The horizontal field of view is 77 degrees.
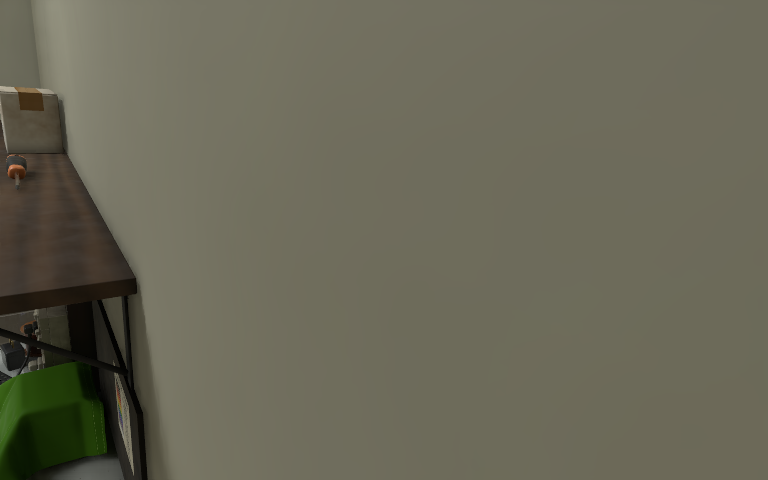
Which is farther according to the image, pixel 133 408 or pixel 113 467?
pixel 113 467

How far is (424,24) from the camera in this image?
126 mm

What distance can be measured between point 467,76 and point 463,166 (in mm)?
21

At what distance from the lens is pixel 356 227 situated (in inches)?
6.43

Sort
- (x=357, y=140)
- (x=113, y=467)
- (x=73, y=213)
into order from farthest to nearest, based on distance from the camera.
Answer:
(x=113, y=467) > (x=73, y=213) > (x=357, y=140)

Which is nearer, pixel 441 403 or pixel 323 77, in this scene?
pixel 441 403

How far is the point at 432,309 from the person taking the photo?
0.136 metres

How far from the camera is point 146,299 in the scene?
1.674ft

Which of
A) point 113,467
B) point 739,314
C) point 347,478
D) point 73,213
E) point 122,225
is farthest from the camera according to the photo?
point 113,467

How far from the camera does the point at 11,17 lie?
194.2 centimetres

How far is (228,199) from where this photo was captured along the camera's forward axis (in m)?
0.266

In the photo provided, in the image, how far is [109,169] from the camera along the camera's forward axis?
24.88 inches

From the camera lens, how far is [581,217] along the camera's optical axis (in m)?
0.096

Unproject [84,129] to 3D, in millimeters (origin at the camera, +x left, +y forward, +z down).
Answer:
(511, 828, -189)

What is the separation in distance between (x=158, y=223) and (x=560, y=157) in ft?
1.302

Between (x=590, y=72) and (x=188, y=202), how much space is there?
0.298 m

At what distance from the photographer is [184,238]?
1.158ft

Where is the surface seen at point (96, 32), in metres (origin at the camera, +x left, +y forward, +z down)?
(0.353, 0.596, -0.255)

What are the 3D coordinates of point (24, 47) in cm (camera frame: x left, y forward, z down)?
(147.6, 199.2, -79.0)

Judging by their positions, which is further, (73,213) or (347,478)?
(73,213)

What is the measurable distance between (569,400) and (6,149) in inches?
57.12

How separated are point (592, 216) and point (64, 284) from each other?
555 millimetres

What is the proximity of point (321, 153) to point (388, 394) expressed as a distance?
0.088 meters
